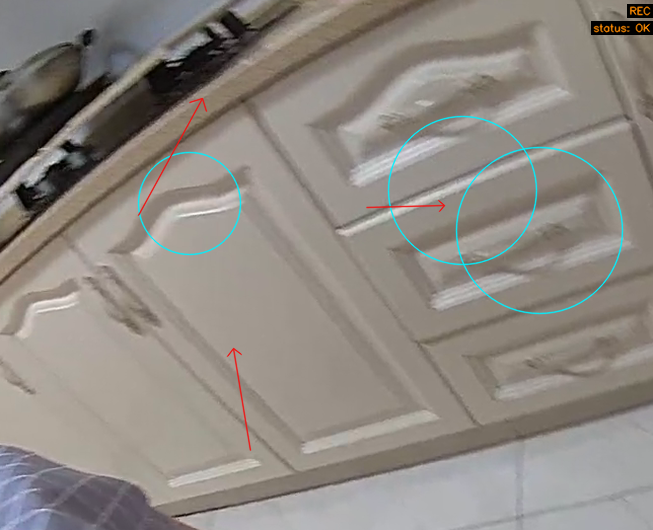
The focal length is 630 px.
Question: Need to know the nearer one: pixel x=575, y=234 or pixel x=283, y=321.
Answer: pixel x=575, y=234

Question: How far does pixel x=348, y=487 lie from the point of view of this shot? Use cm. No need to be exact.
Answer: 123 cm

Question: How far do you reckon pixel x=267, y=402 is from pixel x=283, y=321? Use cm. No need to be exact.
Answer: 21 cm

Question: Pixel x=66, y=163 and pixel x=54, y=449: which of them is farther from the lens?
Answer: pixel x=54, y=449

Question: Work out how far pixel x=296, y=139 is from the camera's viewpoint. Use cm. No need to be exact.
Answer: 79 cm

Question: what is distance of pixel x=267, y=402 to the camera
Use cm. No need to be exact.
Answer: 112 cm

